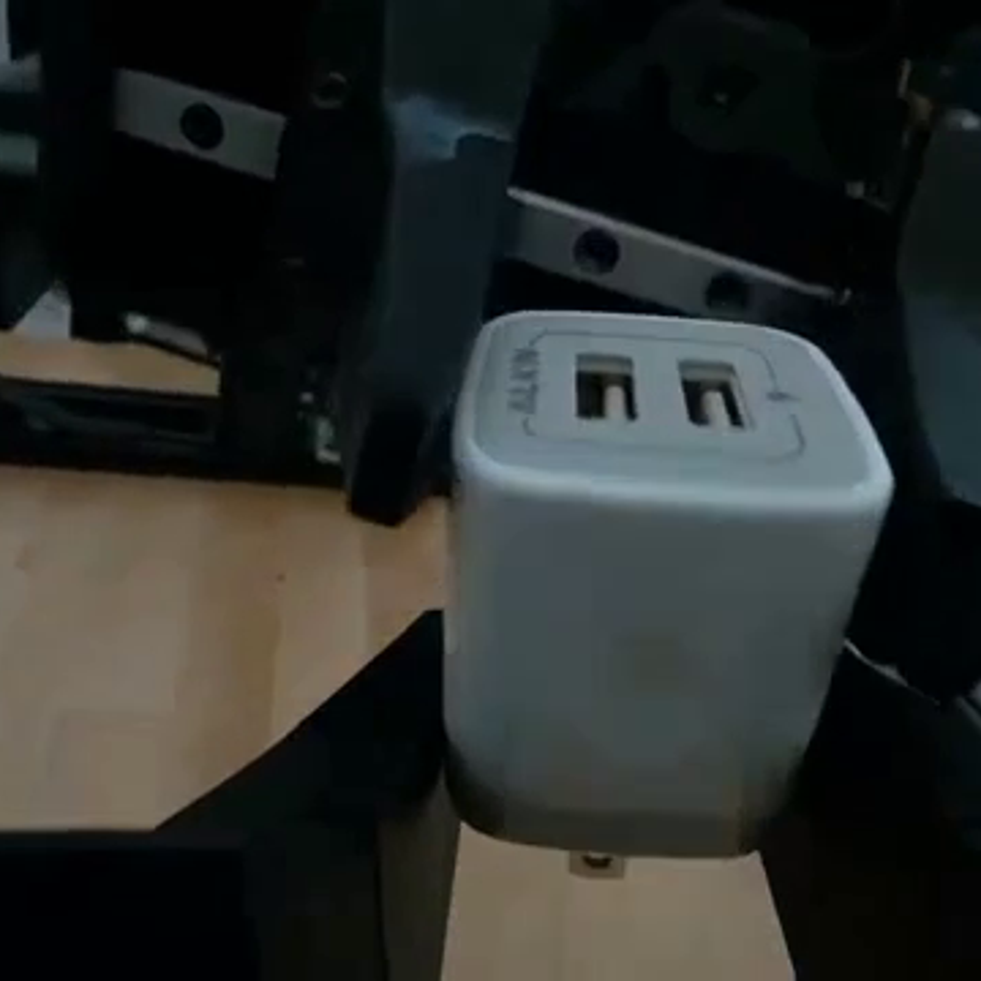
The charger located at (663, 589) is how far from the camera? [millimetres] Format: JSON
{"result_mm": 65}

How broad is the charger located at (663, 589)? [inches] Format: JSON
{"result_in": 1.2}

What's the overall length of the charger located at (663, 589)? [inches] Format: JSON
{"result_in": 1.9}

